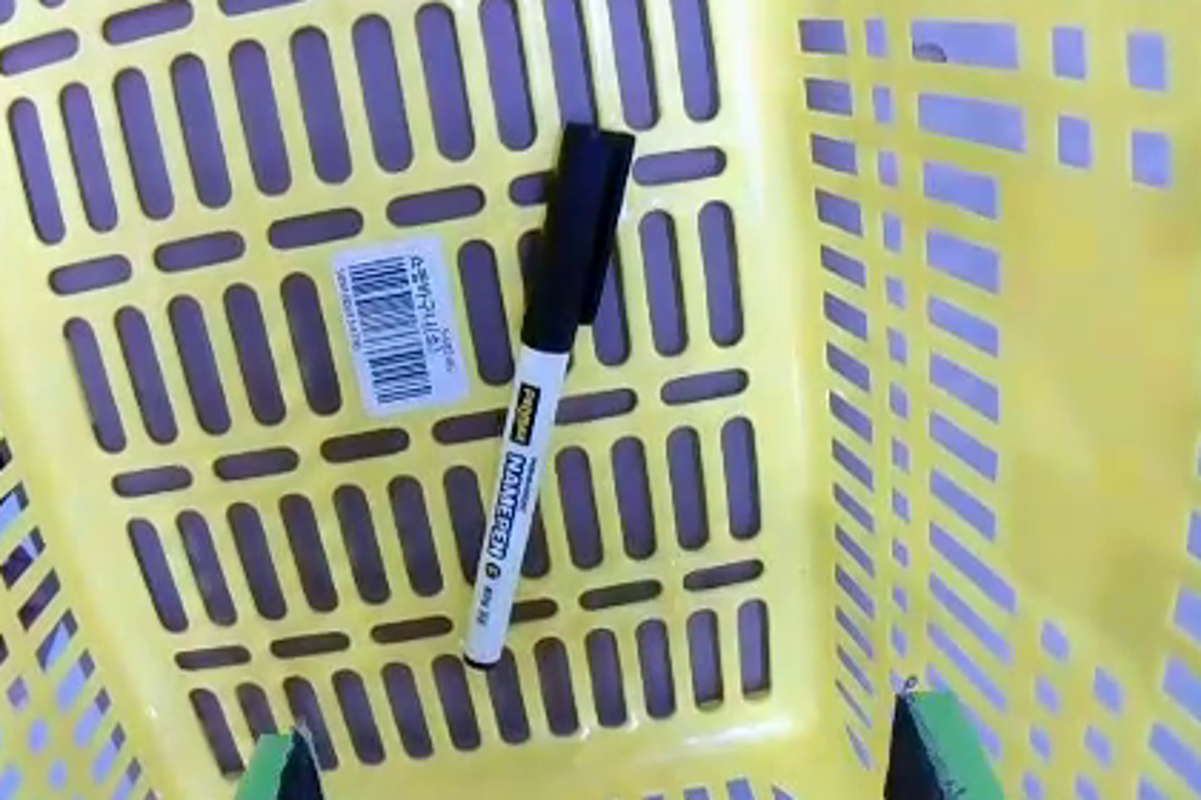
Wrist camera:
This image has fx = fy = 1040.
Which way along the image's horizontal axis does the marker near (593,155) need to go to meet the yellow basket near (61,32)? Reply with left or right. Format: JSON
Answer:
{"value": "left"}
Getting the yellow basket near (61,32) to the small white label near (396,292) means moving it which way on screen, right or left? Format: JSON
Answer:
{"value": "right"}
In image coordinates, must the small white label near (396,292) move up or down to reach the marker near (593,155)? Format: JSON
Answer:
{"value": "up"}
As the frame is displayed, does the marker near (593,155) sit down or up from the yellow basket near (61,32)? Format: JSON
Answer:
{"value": "down"}
